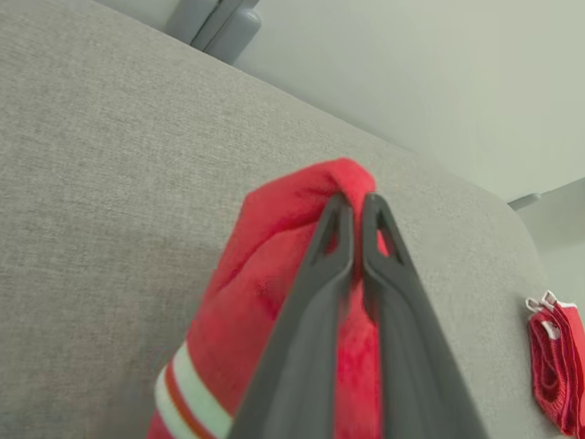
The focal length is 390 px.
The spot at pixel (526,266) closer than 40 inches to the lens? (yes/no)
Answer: yes
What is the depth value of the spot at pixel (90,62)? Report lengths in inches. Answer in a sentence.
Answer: The camera is 9.6 inches from the spot at pixel (90,62).
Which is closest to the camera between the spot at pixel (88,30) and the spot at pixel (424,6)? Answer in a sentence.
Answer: Pretty sure it's the spot at pixel (88,30).
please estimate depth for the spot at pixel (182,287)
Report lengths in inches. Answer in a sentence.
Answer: Its depth is about 8.9 inches.
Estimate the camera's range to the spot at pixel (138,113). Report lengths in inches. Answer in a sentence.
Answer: The camera is 9.9 inches from the spot at pixel (138,113).
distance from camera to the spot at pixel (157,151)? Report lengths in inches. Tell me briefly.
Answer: Roughly 9.8 inches.
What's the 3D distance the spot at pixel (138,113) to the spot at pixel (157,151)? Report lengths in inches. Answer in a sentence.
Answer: I'd say 1.1 inches.
